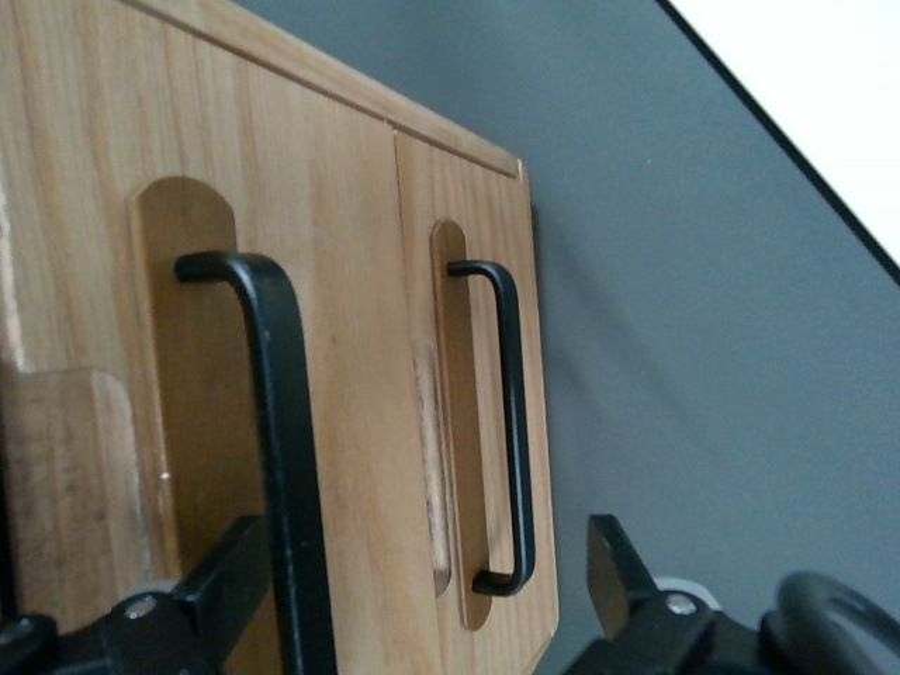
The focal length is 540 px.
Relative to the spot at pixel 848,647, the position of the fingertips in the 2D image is higher.
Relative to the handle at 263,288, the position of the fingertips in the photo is lower.
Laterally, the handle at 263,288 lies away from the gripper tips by 3.7 cm left.
